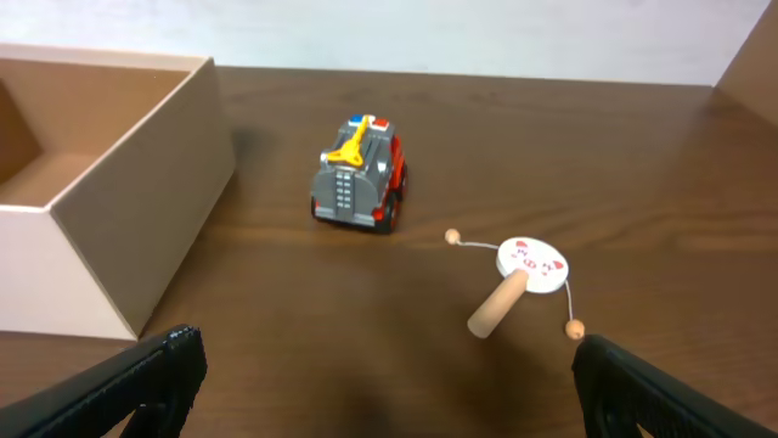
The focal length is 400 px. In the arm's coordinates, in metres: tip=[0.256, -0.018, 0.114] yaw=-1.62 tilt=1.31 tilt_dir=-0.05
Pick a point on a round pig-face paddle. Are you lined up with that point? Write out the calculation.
Round pig-face paddle: at (533, 268)
Going straight down, the gripper lands: below the picture
Offset right in the picture ≈ 0.102 m
Offset up in the picture ≈ 0.140 m
Picture right, in the arm's axes = (cos(yaw), sin(yaw)) = (cos(-1.62), sin(-1.62)) = (-0.049, -0.999)
Picture up, in the arm's axes = (-sin(yaw), cos(yaw)) = (0.999, -0.049)
Move = offset right × picture right + offset up × picture up = 0.102 × (-0.049, -0.999) + 0.140 × (0.999, -0.049) = (0.135, -0.109) m
Goal = tip + move = (0.256, -0.018) + (0.135, -0.109) = (0.391, -0.127) m
Distance to move = √(0.135² + (-0.109)²) = 0.174 m
Lined up (within 0.02 m)? 0.174 ≥ 0.02, so no
